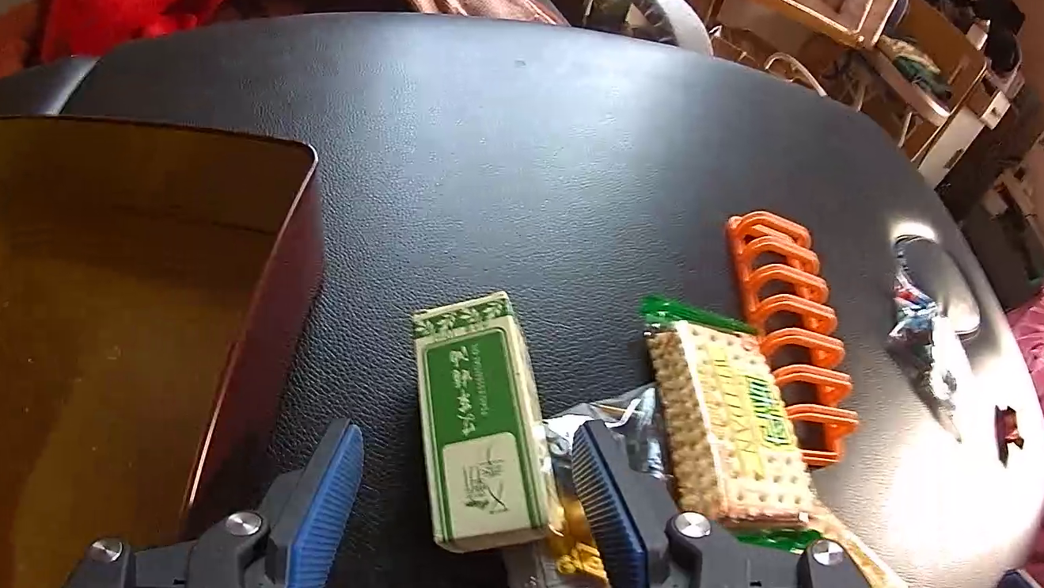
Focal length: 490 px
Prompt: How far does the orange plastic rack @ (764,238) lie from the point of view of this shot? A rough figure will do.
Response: 215 mm

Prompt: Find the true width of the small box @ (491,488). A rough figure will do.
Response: 32 mm

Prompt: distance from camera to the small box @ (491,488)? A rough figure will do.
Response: 112 mm

